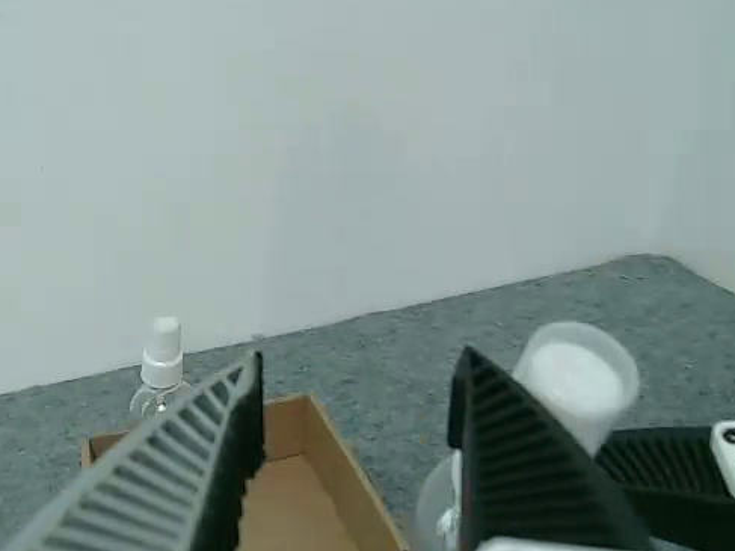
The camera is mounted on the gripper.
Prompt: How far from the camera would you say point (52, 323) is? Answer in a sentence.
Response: Point (52, 323) appears at a camera distance of 56.6 cm.

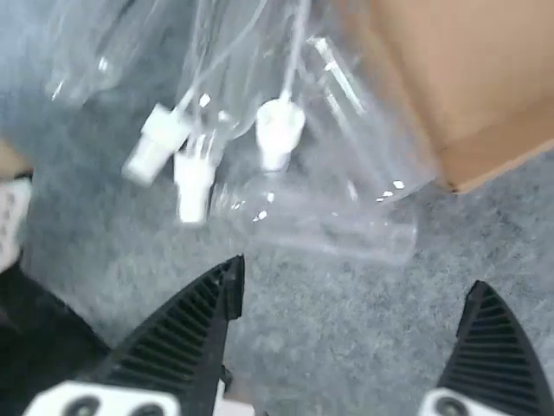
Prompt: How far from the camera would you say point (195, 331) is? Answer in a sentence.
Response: Point (195, 331) appears at a camera distance of 9.8 cm.

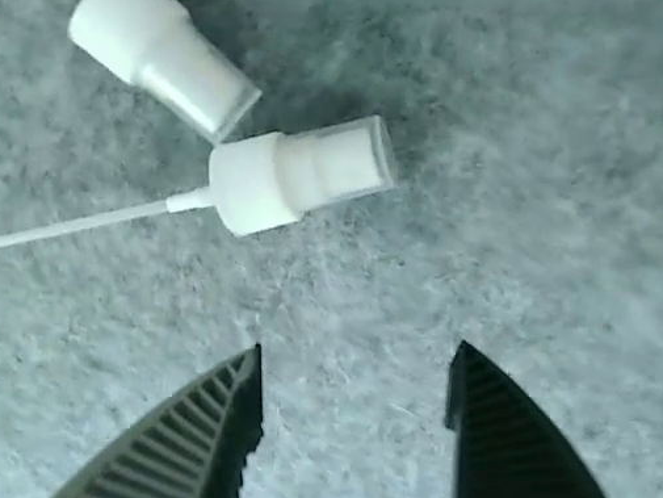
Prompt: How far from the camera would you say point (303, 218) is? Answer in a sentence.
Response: Point (303, 218) appears at a camera distance of 16.1 cm.

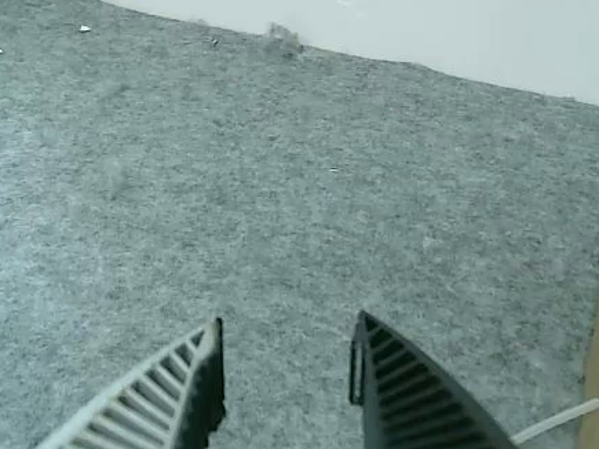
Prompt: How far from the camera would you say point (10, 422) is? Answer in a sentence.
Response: Point (10, 422) appears at a camera distance of 21.4 cm.

